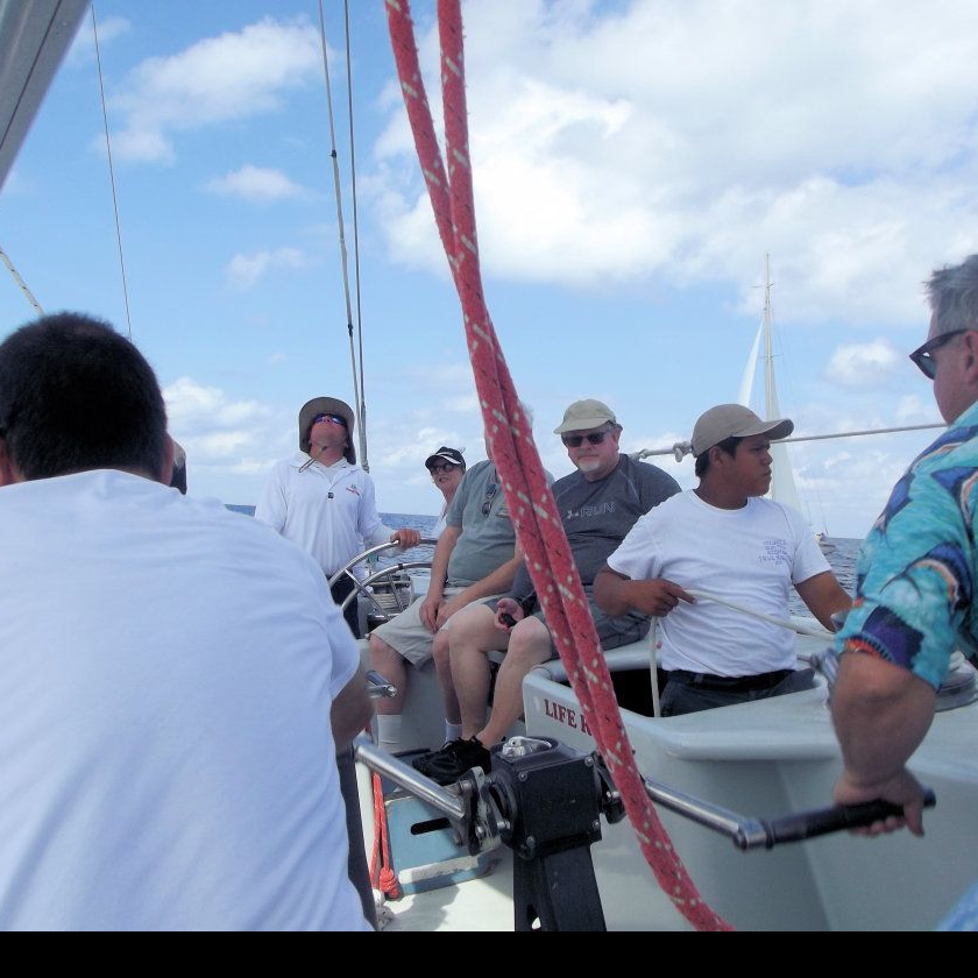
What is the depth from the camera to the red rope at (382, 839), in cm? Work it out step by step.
Opposite edges: (371, 774), (394, 900)
Actual span across the line of sight ≈ 38.7 cm
Span in the image = sqrt((394 - 371)^2 + (900 - 774)^2) = 128 px
Focal length ≈ 920 px
Depth = focal length * actual span / span in the image = 920 * 38.7 / 128 = 278.2 cm
